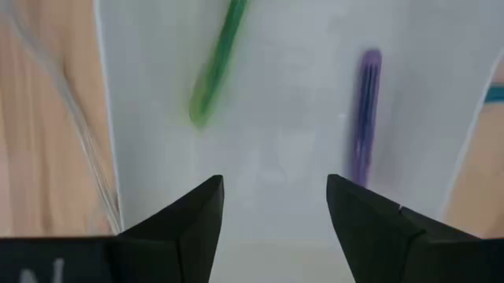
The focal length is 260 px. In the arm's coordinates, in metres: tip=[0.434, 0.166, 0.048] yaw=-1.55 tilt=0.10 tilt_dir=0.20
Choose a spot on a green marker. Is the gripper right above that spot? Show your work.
Green marker: pixel (214, 67)
Spot straight below the gripper: (272, 153)
Gap right in the picture ~ -0.033 m
Gap up in the picture ~ 0.052 m
Picture right, in the arm's axes = (cos(yaw), sin(yaw)) = (cos(-1.55), sin(-1.55)) = (0.021, -1.000)
Picture up, in the arm's axes = (-sin(yaw), cos(yaw)) = (1.000, 0.021)
Move = gap right * picture right + gap up * picture up = -0.033 * (0.021, -1.000) + 0.052 * (1.000, 0.021) = (0.051, 0.034) m
Target = tip + move = (0.434, 0.166) + (0.051, 0.034) = (0.485, 0.200) m
Length of the move = sqrt(0.051**2 + 0.034**2) = 0.061 m
Lined up (within 0.02 m)? 0.061 >= 0.02, so no
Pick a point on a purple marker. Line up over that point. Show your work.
Purple marker: pixel (364, 114)
Spot straight below the gripper: (272, 153)
Gap right in the picture ~ 0.056 m
Gap up in the picture ~ 0.025 m
Picture right, in the arm's axes = (cos(yaw), sin(yaw)) = (cos(-1.55), sin(-1.55)) = (0.021, -1.000)
Picture up, in the arm's axes = (-sin(yaw), cos(yaw)) = (1.000, 0.021)
Move = gap right * picture right + gap up * picture up = 0.056 * (0.021, -1.000) + 0.025 * (1.000, 0.021) = (0.026, -0.055) m
Target = tip + move = (0.434, 0.166) + (0.026, -0.055) = (0.460, 0.111) m
Length of the move = sqrt(0.026**2 + (-0.055)**2) = 0.061 m
Lined up already (within 0.02 m)? 0.061 >= 0.02, so no
